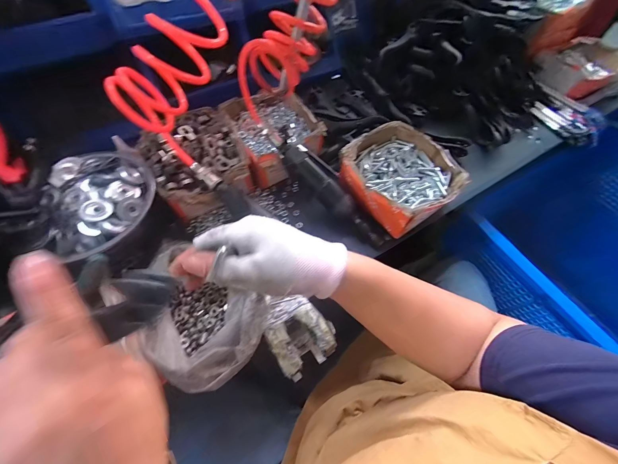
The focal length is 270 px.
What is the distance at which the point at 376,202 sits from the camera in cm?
41.6

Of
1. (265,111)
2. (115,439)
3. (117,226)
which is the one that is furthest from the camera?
(265,111)

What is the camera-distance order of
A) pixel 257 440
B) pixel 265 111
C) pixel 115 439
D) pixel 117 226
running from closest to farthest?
pixel 115 439 < pixel 117 226 < pixel 257 440 < pixel 265 111

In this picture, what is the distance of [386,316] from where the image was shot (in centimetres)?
26.9

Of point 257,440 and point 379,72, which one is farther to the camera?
point 379,72

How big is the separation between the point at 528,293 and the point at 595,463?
0.47 meters

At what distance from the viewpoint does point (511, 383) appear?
23.9 centimetres

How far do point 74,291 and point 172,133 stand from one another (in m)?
0.35

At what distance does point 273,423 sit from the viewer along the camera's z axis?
435 mm

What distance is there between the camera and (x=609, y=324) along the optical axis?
3.148 feet

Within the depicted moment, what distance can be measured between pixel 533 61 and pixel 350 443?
827 mm

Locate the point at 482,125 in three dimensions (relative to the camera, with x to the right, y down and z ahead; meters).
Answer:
(0.349, -0.215, 0.550)

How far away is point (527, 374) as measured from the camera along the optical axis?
0.761ft

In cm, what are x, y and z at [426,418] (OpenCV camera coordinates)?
(10.5, 16.7, 24.4)

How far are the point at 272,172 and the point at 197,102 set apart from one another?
0.21 m

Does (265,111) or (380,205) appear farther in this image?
(265,111)

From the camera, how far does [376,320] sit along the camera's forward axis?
0.28m

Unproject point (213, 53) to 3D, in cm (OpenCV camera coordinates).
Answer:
(-18.6, -34.8, 53.3)

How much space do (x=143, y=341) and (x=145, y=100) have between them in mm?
296

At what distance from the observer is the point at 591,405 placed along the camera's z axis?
19.9 cm

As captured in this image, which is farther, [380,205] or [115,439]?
[380,205]

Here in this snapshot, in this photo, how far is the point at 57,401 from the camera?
0.15 m

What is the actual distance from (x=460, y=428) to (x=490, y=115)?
57.6 centimetres
